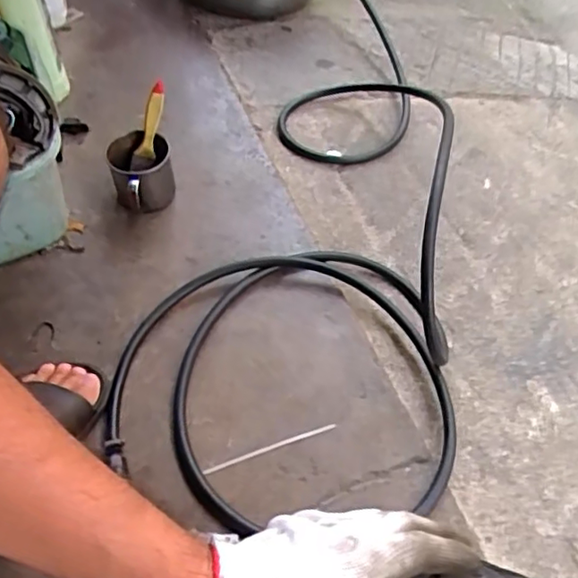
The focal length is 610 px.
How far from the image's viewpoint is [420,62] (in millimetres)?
1204

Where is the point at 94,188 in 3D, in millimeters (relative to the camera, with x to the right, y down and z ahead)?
(-292, -151, 909)

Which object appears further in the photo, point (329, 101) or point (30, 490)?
point (329, 101)

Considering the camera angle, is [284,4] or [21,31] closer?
[21,31]

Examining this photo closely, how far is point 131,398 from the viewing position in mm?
700

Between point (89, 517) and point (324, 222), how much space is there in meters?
0.632

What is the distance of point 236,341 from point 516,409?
13.71 inches

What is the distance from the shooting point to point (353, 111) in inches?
41.76

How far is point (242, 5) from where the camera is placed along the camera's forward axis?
118.3 cm

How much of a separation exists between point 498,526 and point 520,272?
38.8cm

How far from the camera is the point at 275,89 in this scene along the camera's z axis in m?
1.049

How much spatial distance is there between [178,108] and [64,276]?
365 millimetres

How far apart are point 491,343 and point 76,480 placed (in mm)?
608

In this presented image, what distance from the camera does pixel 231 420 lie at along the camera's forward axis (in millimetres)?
682

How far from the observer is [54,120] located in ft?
2.301

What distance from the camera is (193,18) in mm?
1188

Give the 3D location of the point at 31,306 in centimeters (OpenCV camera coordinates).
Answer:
(-33.9, 2.3, 79.9)

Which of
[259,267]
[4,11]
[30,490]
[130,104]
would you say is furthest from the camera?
[130,104]

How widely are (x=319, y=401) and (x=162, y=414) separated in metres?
0.181

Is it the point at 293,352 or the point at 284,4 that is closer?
the point at 293,352

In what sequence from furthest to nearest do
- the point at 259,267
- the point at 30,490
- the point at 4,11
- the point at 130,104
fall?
the point at 130,104
the point at 4,11
the point at 259,267
the point at 30,490

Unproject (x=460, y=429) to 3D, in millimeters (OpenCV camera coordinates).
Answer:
(198, 162, 699)

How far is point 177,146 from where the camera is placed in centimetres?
97.2
